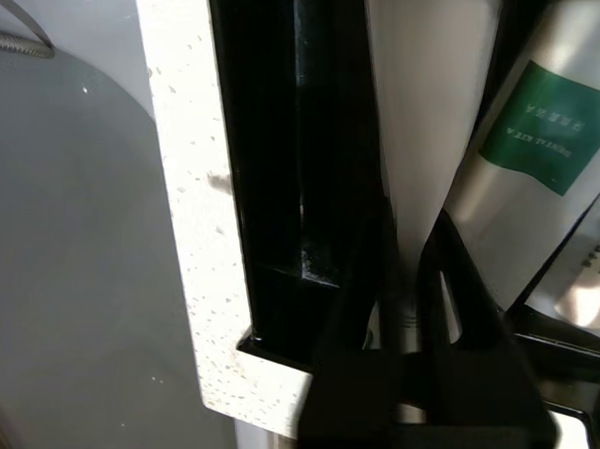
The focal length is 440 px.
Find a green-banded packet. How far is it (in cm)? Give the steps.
Pixel: (554, 129)
Edge pixels: (528, 175), (579, 84)
Span in pixels = √((579 − 528)² + (175 − 84)²) = 104 px
Real span ≈ 2.7 cm
Distance = focal length × real span / span in pixels = 440 × 2.7 / 104 = 11.4 cm
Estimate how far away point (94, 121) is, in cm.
86.9
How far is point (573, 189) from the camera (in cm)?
12.3
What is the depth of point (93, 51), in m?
0.453
